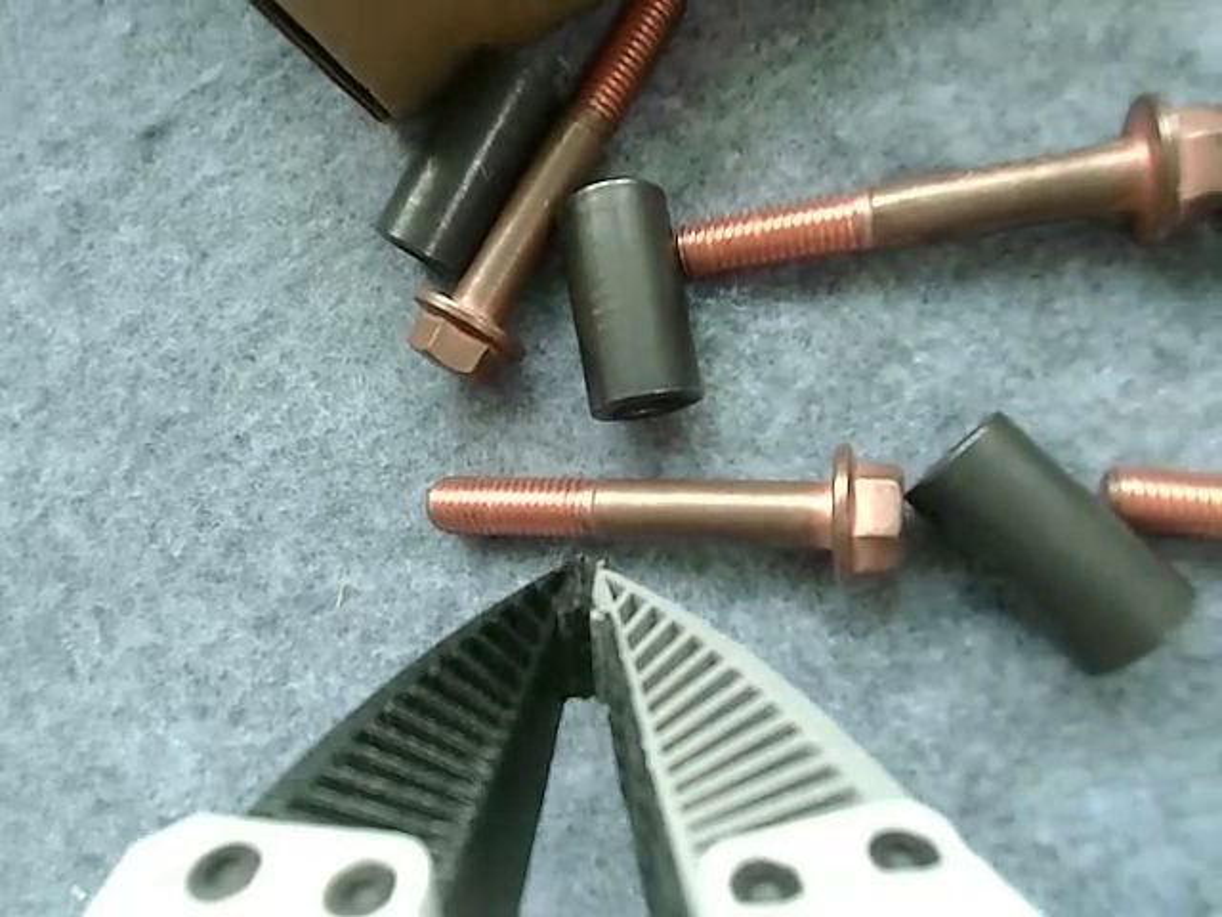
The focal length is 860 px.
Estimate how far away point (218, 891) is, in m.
0.072
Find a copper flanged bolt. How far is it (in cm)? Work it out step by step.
Pixel: (652, 505)
Edges: (428, 511), (902, 511)
Apparent span = 902 - 428 = 474 px
Physical span: about 7.5 cm
Depth = focal length * physical span / apparent span = 860 * 7.5 / 474 = 13.6 cm
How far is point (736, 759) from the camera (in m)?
0.090
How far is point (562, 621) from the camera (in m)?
0.120
